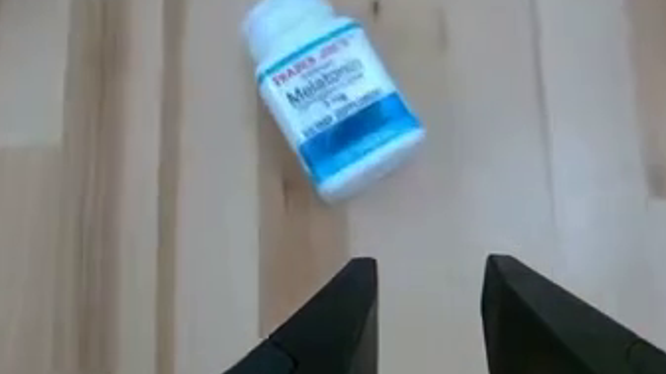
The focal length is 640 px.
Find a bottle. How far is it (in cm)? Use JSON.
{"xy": [334, 119], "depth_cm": 25.2}
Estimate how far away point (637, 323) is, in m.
0.278
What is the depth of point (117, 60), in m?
0.295
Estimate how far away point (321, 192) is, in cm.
26.0
